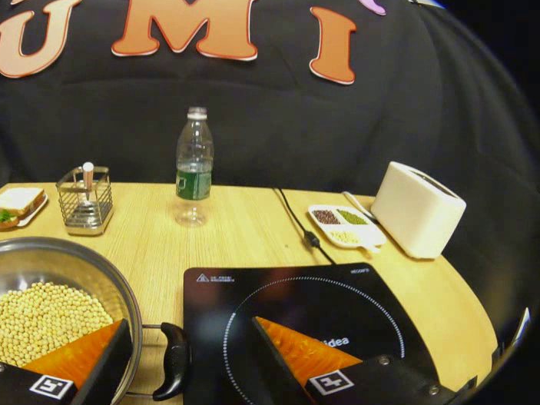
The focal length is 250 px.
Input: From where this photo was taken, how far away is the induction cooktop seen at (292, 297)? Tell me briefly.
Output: Approximately 26.1 centimeters.
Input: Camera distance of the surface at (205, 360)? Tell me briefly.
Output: The depth is 16.4 centimeters.
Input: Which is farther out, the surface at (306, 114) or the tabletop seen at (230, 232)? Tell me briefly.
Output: Farther: the surface at (306, 114)
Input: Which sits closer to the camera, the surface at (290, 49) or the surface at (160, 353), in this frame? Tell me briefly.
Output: The surface at (160, 353).
